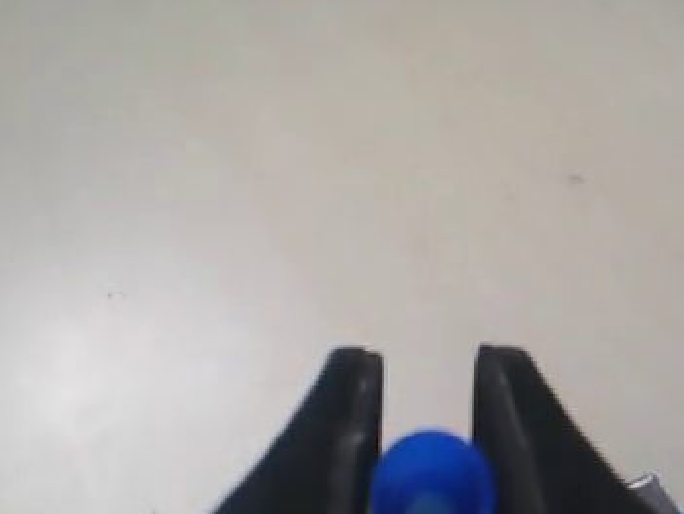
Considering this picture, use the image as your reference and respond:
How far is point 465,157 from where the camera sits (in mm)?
459

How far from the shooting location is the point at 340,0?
563 mm

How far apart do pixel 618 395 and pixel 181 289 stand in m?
0.177

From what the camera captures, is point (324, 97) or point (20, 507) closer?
point (20, 507)

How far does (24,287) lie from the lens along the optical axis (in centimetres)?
40.3

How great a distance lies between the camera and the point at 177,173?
0.452 metres

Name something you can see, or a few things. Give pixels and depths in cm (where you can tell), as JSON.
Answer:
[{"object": "rack", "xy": [643, 487]}, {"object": "blue-capped tube", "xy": [432, 509], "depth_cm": 9.6}]

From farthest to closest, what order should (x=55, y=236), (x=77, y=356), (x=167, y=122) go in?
(x=167, y=122)
(x=55, y=236)
(x=77, y=356)

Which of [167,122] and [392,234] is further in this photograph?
[167,122]

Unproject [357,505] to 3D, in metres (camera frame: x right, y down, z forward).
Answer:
(0.002, 0.022, 0.088)

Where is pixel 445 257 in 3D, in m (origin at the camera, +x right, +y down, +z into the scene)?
(0.044, 0.001, 0.412)

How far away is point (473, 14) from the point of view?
1.815 ft

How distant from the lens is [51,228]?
1.403 ft

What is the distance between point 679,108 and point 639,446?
0.213m

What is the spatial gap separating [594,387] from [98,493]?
7.00 inches

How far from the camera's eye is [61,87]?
50.1 cm

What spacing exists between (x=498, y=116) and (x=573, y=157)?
1.84 inches

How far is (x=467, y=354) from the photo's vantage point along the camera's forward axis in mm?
376
